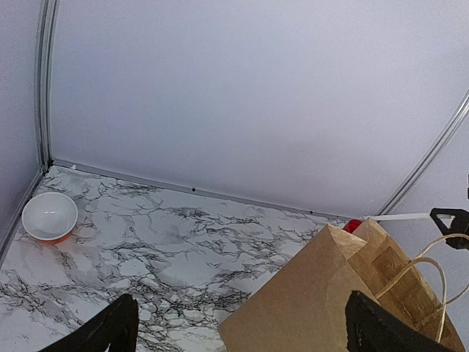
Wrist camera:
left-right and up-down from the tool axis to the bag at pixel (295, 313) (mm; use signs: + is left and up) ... [-65, -160]
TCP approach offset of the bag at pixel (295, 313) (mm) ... 106
